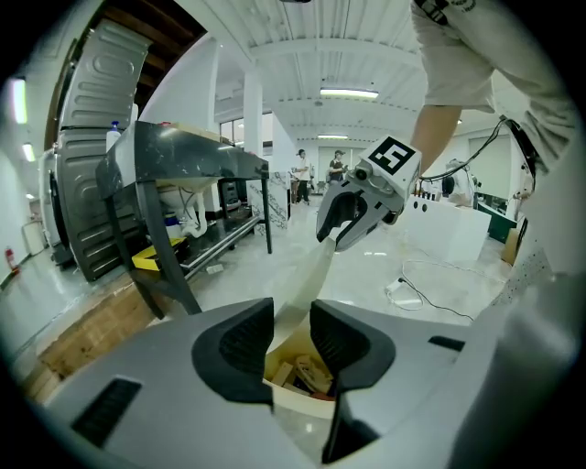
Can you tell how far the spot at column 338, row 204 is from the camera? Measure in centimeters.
about 22.8 centimeters

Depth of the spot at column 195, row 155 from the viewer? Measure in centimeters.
about 38.0 centimeters

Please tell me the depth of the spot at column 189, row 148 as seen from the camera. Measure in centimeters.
about 34.8 centimeters

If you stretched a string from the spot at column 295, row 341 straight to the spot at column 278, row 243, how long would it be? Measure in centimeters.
about 122.8 centimeters

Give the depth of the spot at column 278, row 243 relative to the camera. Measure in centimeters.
about 161.8 centimeters

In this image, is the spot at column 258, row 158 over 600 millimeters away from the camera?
yes

